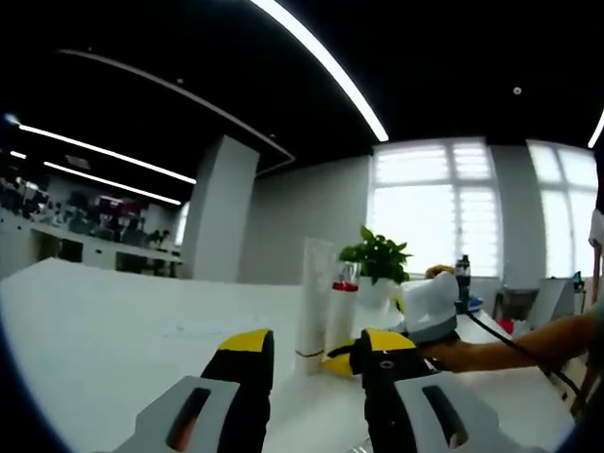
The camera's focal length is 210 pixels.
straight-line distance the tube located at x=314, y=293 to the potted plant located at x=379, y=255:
74cm
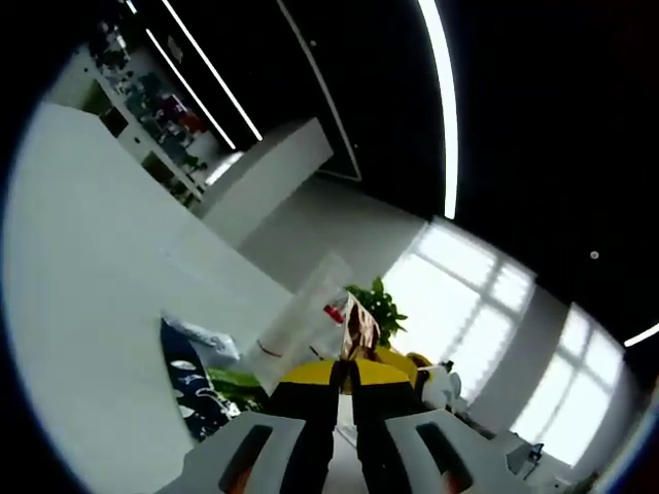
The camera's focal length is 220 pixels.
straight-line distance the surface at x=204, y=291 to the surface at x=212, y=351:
16cm
